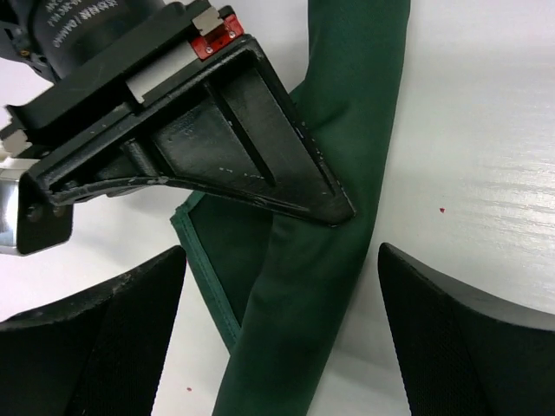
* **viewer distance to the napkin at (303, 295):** 15.2 cm
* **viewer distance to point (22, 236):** 16.0 cm
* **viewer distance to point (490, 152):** 14.4 cm
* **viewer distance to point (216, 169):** 14.0 cm
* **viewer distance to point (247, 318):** 16.3 cm
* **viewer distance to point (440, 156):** 15.4 cm
